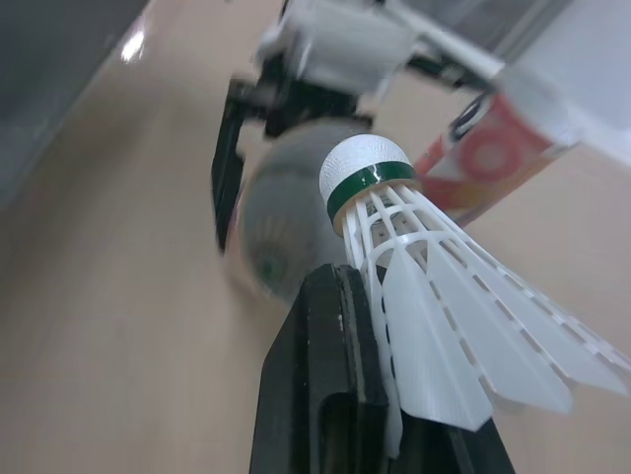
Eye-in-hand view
The distance between the lens and pixel (274,119) is 18.7 centimeters.
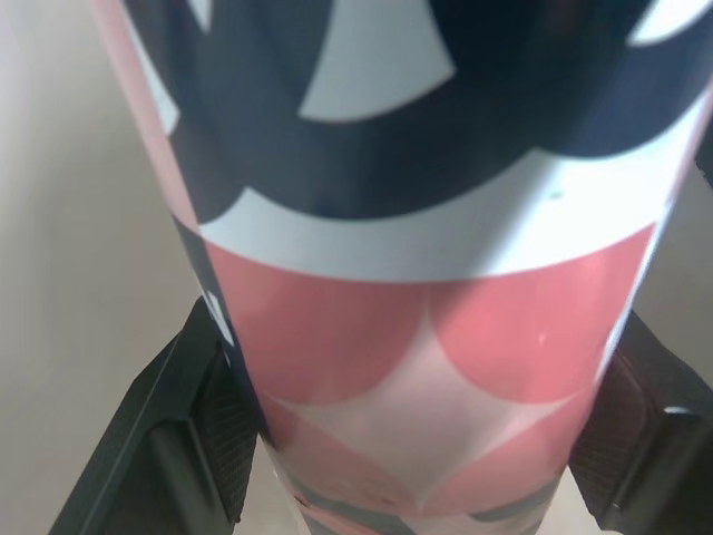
The distance between the lens and pixel (227,390) is 6.4 centimeters.
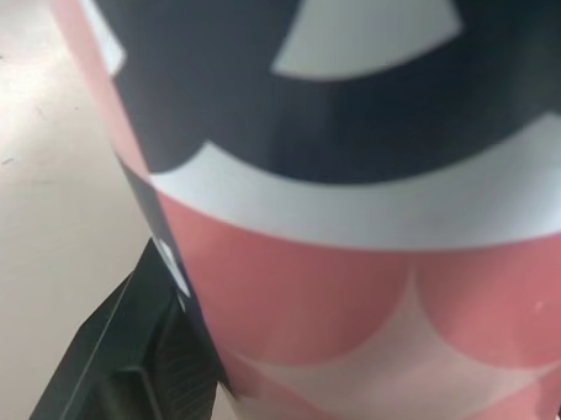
The distance between the lens and pixel (5,160) is 17.6 centimeters.
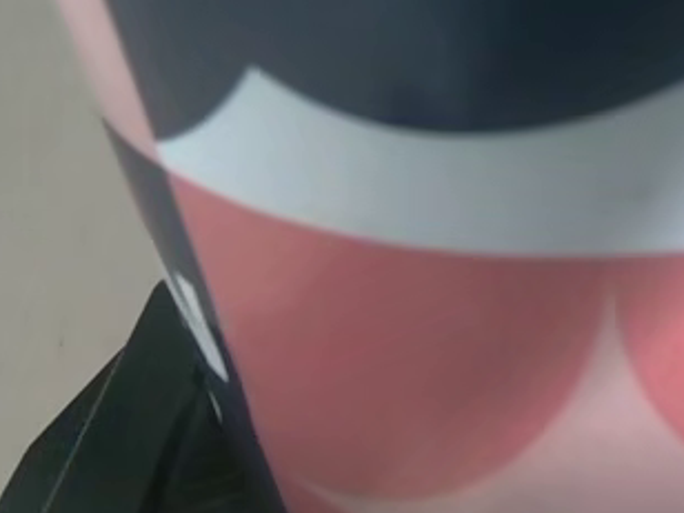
The distance between the lens and pixel (183,405) is 6.6 centimeters.
